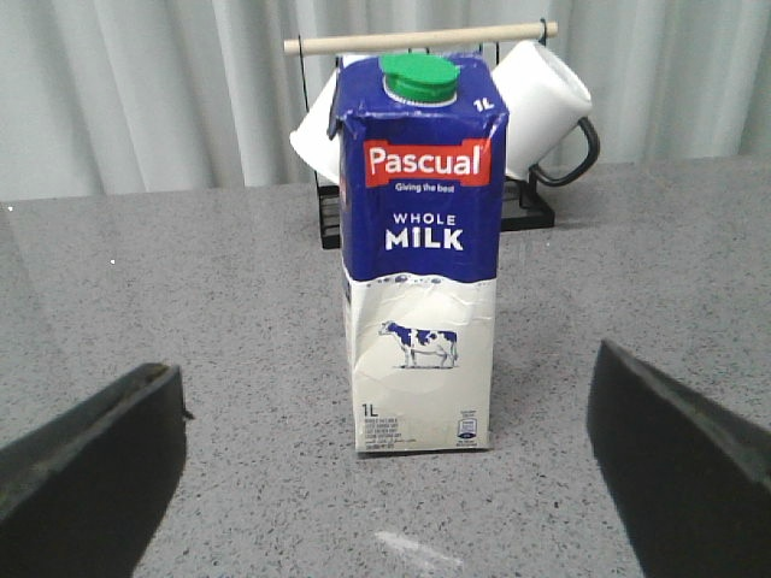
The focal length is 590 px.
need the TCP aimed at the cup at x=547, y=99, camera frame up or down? Up.
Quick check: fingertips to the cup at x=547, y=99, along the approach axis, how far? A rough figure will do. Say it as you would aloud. Forty centimetres.
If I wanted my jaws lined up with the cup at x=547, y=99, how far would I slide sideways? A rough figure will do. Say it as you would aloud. Right: fourteen centimetres.
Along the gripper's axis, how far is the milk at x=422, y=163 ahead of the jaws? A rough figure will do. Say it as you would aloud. Sixteen centimetres.
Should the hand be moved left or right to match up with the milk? Right.
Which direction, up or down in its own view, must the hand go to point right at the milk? Up.
